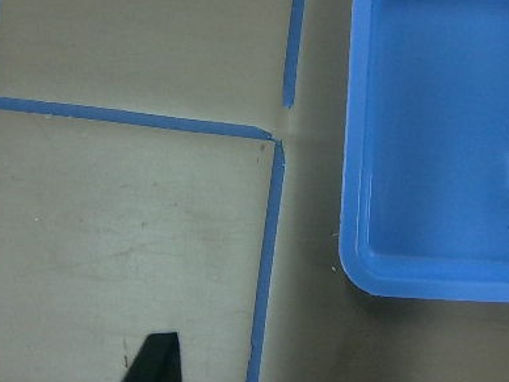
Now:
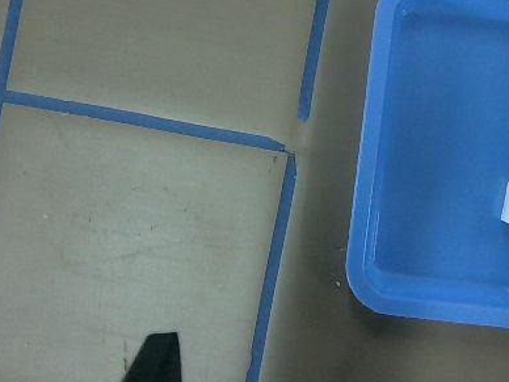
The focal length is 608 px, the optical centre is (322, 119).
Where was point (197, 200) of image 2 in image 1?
[187, 193]
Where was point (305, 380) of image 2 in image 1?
[306, 367]
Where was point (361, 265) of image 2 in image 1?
[354, 249]
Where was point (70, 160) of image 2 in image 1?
[57, 162]
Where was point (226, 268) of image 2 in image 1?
[220, 260]
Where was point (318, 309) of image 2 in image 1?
[315, 295]
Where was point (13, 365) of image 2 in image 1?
[15, 369]
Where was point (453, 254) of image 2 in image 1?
[447, 232]
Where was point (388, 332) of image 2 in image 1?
[387, 315]
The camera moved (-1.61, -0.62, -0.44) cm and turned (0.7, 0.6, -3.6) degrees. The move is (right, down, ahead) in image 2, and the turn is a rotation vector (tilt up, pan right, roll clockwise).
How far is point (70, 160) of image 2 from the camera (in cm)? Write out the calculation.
Match in image 1: (57, 162)
Lens distortion: small
Without the rotation = (57, 162) rotated by (-0.7, -0.6, 3.6) degrees = (47, 153)
Parallax in x = 47 - 70 = -23 px
Pixels from centre = 47 - 322 = -275 px
Depth = (focal length · move right - pixels from centre · move ahead) / parallax = (608 · (-1.61) - (-275) · (-0.44)) / (-23) = (-978.88 - 121) / (-23) = -1099.88 / (-23) = 47.8 cm
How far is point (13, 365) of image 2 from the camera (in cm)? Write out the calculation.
Match in image 1: (15, 369)
Lens distortion: small
Without the rotation = (15, 369) rotated by (-0.7, -0.6, 3.6) degrees = (-10, 359)
Parallax in x = -10 - 13 = -23 px
Pixels from centre = -10 - 322 = -332 px
Depth = (focal length · move right - pixels from centre · move ahead) / parallax = (608 · (-1.61) - (-332) · (-0.44)) / (-23) = (-978.88 - 146.08) / (-23) = -1124.96 / (-23) = 48.9 cm
